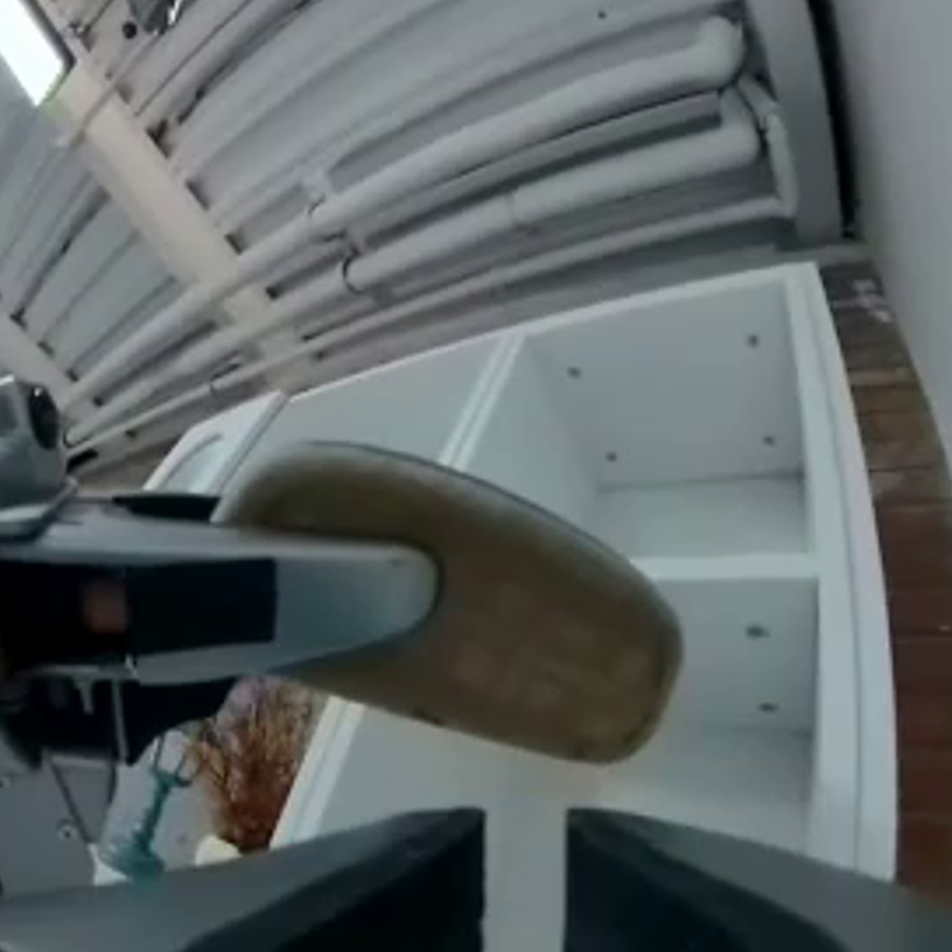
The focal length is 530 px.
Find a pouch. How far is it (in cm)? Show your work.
Pixel: (484, 596)
Edge pixels: (415, 718), (486, 483)
Size in the image = √((486 − 415)² + (718 − 483)²) = 245 px
Real size ≈ 7.0 cm
Depth = focal length × real size / size in the image = 530 × 7.0 / 245 = 15.1 cm
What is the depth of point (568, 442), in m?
0.60
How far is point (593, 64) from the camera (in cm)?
101.1
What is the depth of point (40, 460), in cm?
10.7
